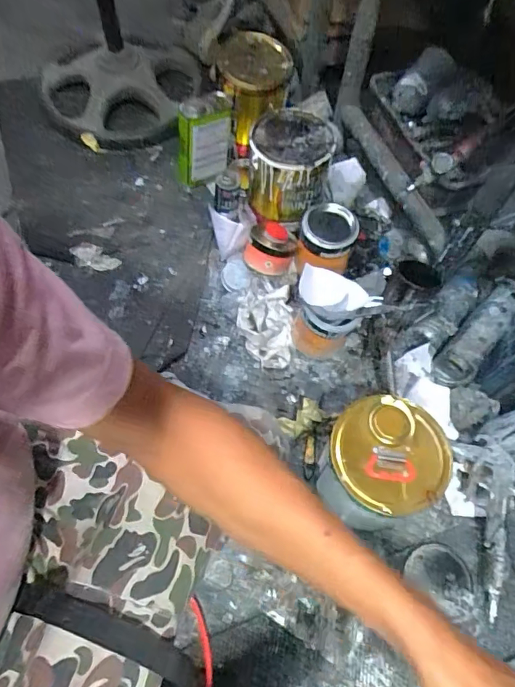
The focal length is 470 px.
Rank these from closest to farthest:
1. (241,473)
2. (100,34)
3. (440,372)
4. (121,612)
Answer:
(241,473)
(121,612)
(440,372)
(100,34)

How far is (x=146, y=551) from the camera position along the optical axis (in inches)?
17.69

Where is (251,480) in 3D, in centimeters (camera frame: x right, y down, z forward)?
(-0.5, 9.9, 34.1)

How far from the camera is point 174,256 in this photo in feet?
3.33

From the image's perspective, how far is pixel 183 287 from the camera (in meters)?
0.99

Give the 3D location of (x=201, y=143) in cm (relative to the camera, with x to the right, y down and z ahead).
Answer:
(-12.1, -42.9, 101.4)

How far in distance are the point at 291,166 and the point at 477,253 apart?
0.39 meters

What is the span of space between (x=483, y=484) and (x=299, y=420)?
32.3 cm

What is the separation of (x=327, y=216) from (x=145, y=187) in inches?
17.45

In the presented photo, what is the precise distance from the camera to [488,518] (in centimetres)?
76.3

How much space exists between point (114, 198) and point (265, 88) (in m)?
0.41

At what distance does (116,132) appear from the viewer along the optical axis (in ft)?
3.81

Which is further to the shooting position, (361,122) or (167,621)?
(361,122)

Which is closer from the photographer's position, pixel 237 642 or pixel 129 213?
pixel 237 642

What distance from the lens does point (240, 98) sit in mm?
991

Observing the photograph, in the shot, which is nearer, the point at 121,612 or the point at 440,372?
the point at 121,612

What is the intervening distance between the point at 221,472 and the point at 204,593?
0.50 m

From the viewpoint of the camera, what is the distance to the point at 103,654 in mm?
380

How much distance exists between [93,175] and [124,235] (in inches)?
8.20

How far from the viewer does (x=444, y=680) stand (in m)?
0.28

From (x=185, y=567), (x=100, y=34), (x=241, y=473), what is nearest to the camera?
(x=241, y=473)

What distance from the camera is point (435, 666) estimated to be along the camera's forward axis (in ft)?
0.94

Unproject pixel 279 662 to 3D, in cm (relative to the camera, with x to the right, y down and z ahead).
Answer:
(3.4, 48.0, 71.0)
